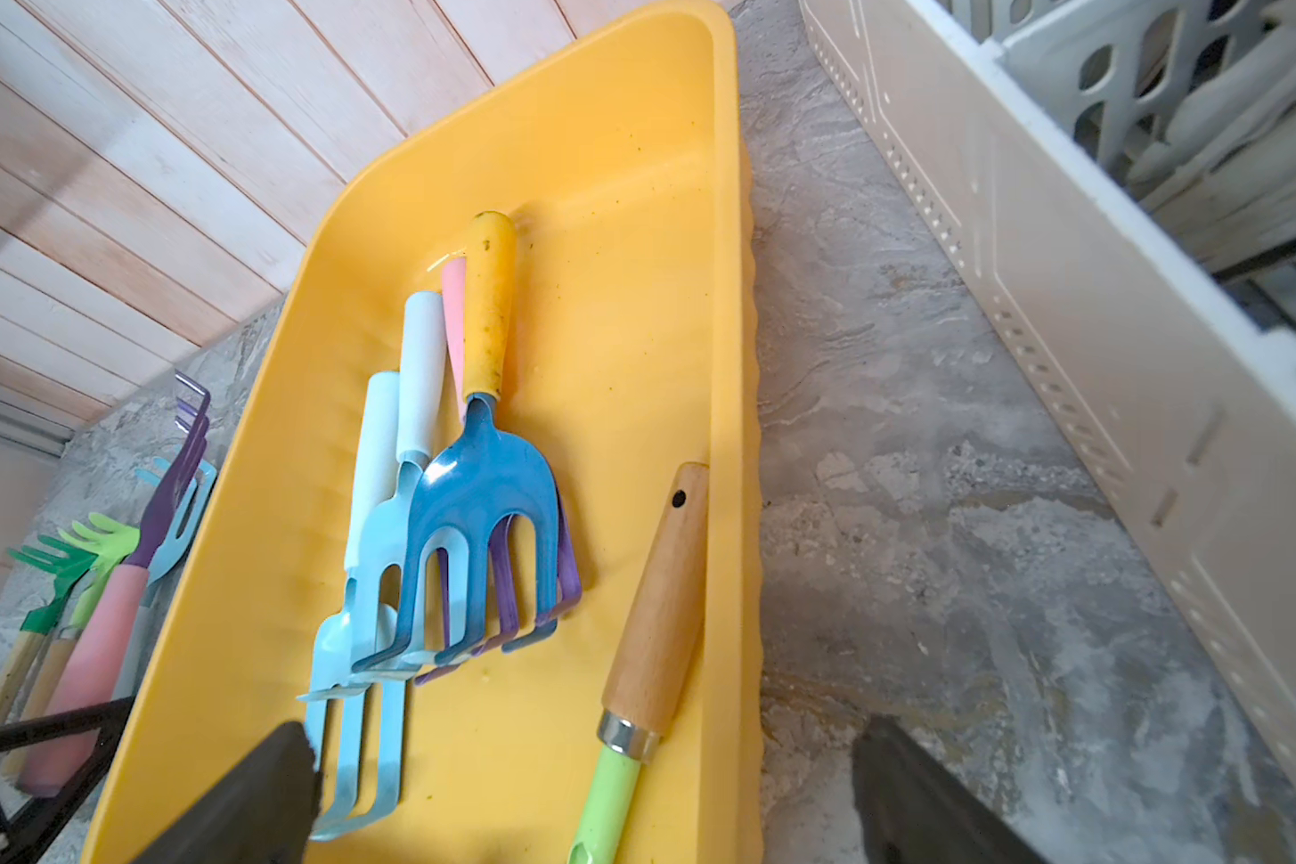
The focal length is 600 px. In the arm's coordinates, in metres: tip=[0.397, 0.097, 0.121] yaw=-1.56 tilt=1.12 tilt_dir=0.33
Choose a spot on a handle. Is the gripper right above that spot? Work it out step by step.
Handle: pixel (490, 283)
Where the gripper would land: (797, 788)
Error right in the image ≈ -0.104 m
Error up in the image ≈ 0.202 m
Image right, in the arm's axes = (cos(yaw), sin(yaw)) = (cos(-1.56), sin(-1.56)) = (0.011, -1.000)
Image up, in the arm's axes = (-sin(yaw), cos(yaw)) = (1.000, 0.011)
Move = error right * image right + error up * image up = -0.104 * (0.011, -1.000) + 0.202 * (1.000, 0.011) = (0.201, 0.106) m
New position = tip + move = (0.397, 0.097) + (0.201, 0.106) = (0.598, 0.203) m
Distance to move = sqrt(0.201^2 + 0.106^2) = 0.227 m
Lined up (within 0.02 m)? 0.227 >= 0.02, so no
